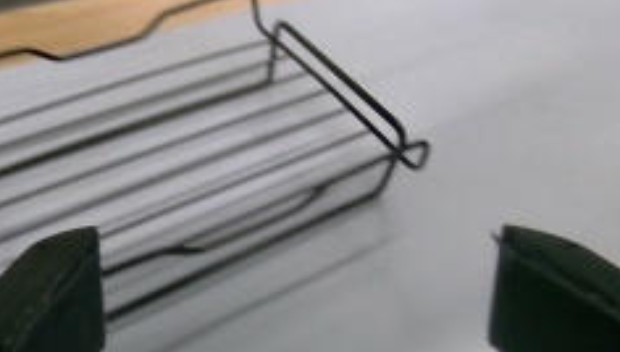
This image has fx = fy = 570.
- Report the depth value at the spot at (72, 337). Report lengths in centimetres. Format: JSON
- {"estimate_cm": 7.7}
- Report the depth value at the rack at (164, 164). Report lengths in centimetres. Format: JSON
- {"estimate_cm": 30.3}
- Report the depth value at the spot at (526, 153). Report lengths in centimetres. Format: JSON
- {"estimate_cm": 35.7}
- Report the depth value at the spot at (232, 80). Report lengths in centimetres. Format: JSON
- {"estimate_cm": 36.3}
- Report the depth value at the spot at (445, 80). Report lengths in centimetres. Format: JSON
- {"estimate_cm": 39.9}
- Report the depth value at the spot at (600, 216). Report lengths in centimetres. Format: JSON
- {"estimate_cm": 32.9}
